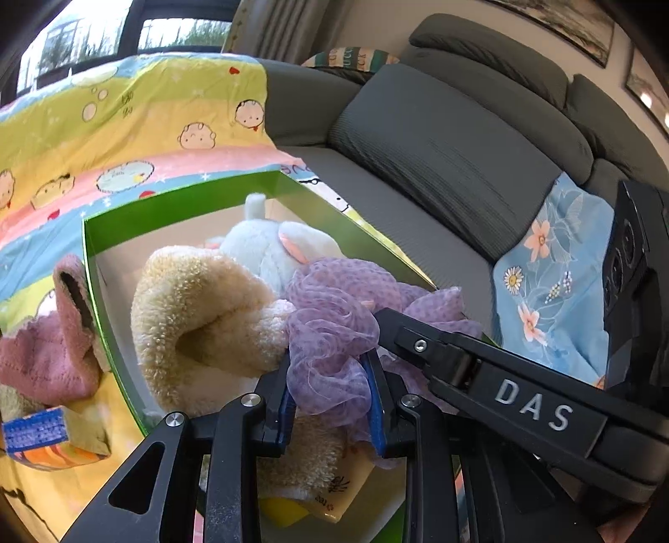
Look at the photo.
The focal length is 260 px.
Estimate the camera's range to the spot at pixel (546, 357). 355 mm
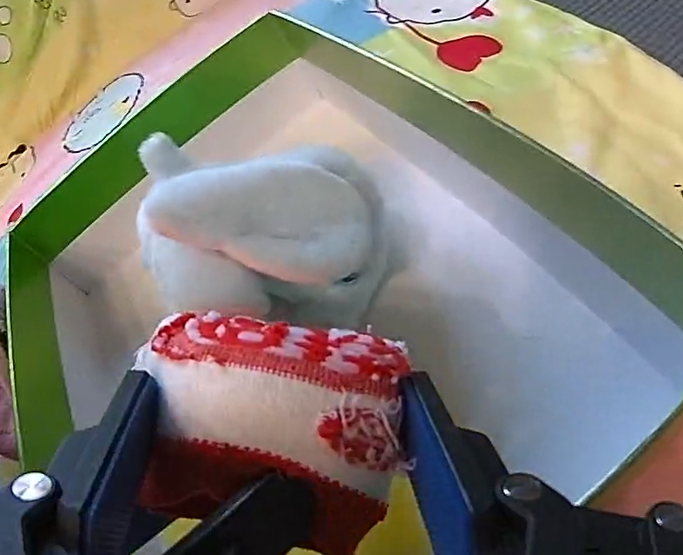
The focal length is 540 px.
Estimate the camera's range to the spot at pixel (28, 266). 254 mm
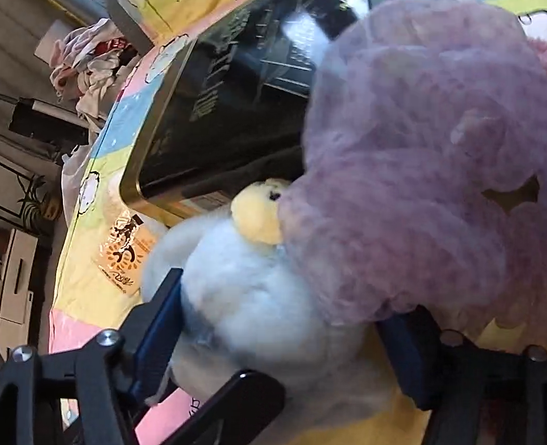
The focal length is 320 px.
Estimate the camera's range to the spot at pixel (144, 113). 403 mm
